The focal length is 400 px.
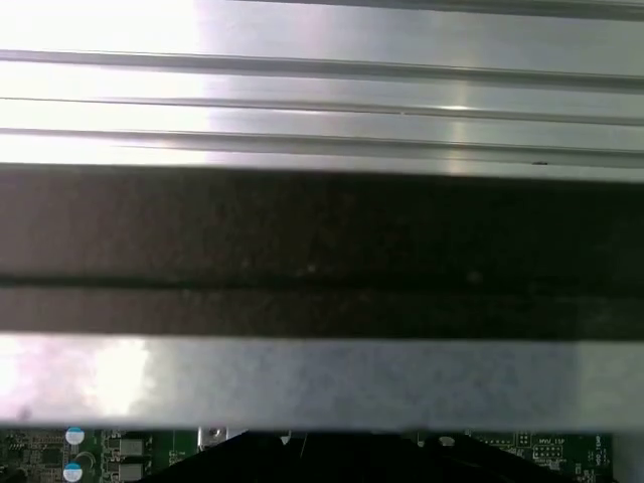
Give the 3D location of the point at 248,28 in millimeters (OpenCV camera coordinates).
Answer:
(-37, -111, 203)

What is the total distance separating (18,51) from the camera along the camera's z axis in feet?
0.653

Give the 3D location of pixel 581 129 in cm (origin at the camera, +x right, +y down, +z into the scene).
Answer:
(13.8, -6.2, 20.9)

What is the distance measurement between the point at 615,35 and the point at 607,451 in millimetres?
207

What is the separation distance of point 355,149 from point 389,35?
6.2 cm

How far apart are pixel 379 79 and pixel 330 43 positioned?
3.1 cm

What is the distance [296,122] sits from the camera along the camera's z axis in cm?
20.4

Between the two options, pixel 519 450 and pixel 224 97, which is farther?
pixel 224 97

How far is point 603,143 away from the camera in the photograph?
208mm

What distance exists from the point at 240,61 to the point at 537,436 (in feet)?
0.747

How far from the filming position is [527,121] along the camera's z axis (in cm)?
20.8

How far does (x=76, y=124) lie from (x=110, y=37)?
0.047m

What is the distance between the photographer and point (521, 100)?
20.7cm

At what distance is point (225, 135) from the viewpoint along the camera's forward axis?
0.203 m

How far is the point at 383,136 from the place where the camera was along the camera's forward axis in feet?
0.672

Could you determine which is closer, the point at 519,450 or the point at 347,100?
the point at 519,450

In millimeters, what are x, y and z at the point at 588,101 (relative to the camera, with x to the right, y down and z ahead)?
(141, -76, 208)

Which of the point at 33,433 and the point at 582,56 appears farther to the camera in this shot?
the point at 582,56

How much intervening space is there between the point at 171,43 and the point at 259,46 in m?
0.044

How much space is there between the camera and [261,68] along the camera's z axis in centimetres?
20.4

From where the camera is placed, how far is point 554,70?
206 millimetres
